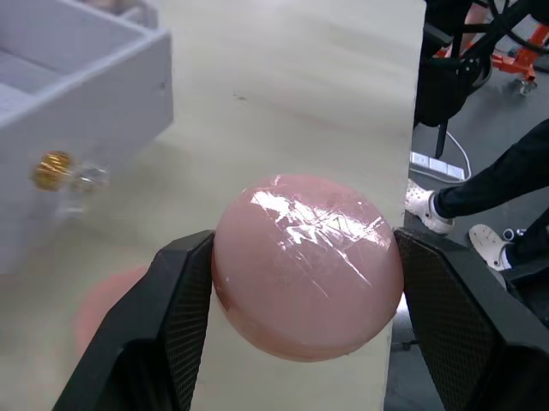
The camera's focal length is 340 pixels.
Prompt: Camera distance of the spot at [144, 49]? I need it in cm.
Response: 14.4

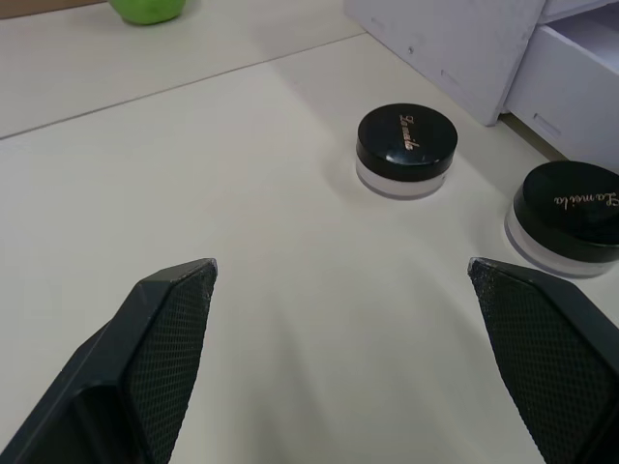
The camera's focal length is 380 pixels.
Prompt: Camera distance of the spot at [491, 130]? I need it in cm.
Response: 23.6

